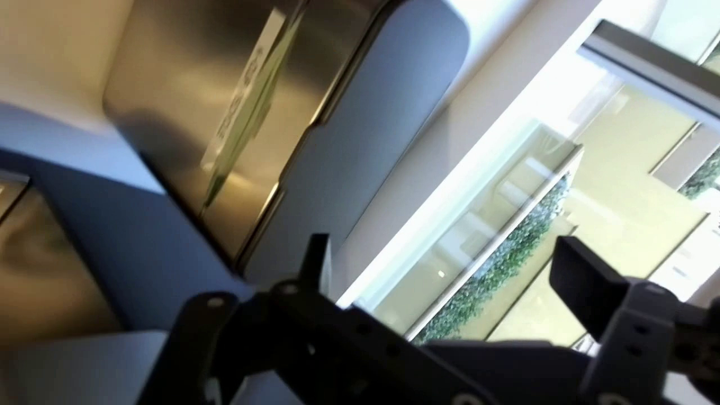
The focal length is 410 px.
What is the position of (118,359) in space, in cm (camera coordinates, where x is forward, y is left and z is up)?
(23.9, 14.2, -9.0)

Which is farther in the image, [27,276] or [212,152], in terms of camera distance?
[27,276]

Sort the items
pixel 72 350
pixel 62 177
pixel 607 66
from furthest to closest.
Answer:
pixel 607 66
pixel 62 177
pixel 72 350

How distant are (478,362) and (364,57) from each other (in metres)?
0.179

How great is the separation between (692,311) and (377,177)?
235 millimetres

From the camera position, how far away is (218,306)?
0.105 meters

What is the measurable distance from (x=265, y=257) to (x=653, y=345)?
239 mm

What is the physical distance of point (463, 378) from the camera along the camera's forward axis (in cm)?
7.4

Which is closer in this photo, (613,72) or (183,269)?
(183,269)

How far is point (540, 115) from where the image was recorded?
3.496ft

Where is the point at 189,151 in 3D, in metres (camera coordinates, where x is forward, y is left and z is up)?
(0.299, 0.125, 0.038)

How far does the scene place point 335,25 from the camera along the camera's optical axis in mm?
227

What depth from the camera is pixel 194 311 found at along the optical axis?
103mm

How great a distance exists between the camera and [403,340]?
0.088 metres

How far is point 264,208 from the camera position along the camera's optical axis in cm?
25.9

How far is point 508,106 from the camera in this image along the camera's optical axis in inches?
32.84

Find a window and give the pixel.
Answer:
[505, 224]

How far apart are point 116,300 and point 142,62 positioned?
18.4 centimetres
